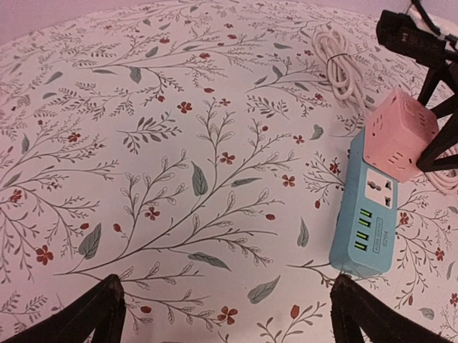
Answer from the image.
Hey, the gripper's getting a bit close to the blue power strip — which way should it scoot sideways to back off?
A. right B. left
B. left
vertically in the picture, does the pink cube-shaped socket block at pixel column 401, row 128 go down or up to reach the blue power strip?
A. down B. up
A. down
Would the pink cube-shaped socket block at pixel column 401, row 128 need to move right to be level horizontally with the gripper, the gripper staying put?
A. No B. Yes
A. No
